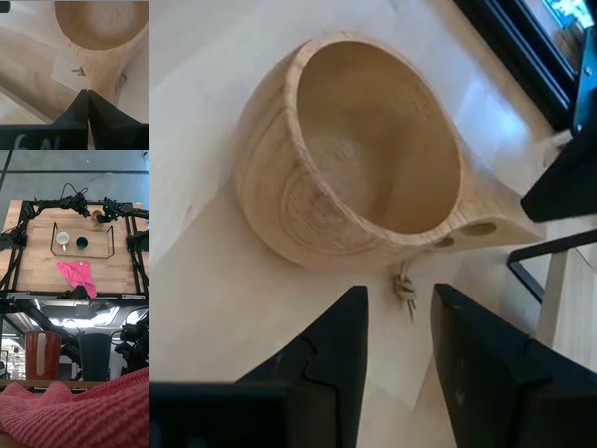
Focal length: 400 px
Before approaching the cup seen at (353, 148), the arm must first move 1 centimetre left and 2 centimetres up.
